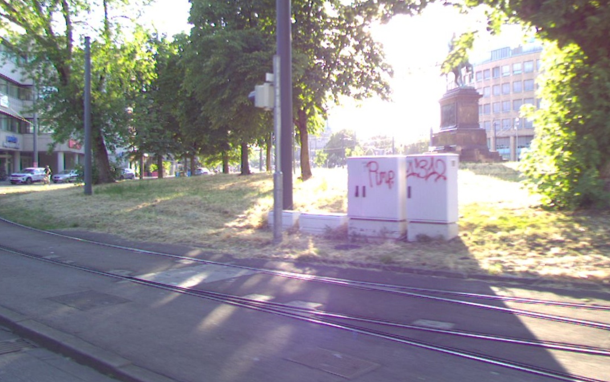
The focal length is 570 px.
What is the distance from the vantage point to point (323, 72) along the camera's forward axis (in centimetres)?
2387

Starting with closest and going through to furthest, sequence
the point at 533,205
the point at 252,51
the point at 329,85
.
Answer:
the point at 533,205, the point at 329,85, the point at 252,51

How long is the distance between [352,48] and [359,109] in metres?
2.96

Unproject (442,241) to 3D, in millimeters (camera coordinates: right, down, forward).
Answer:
(2195, 776, 8899)

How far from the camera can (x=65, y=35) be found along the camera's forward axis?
105 feet

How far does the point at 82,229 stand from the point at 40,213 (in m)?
5.18

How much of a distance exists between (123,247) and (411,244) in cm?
540

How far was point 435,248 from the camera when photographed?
8.54m

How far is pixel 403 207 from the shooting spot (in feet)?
31.6

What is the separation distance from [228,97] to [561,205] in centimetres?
1721

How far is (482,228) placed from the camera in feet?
30.1

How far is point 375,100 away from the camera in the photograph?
93.0 ft

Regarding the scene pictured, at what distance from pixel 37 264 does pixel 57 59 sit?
83.0 ft

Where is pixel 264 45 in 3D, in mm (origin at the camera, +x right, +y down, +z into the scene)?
(-1819, -6420, 25925)

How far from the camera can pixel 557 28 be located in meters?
9.58

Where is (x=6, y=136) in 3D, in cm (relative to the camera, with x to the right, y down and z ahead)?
(-3256, -588, 6588)

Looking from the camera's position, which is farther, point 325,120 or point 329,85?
point 325,120

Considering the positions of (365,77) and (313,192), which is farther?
(365,77)

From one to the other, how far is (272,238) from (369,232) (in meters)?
1.74

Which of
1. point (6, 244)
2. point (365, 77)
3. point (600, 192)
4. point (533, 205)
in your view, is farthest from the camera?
point (365, 77)

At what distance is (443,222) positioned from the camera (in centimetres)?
889

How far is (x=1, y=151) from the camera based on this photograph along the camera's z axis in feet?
216

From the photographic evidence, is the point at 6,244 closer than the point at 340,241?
No
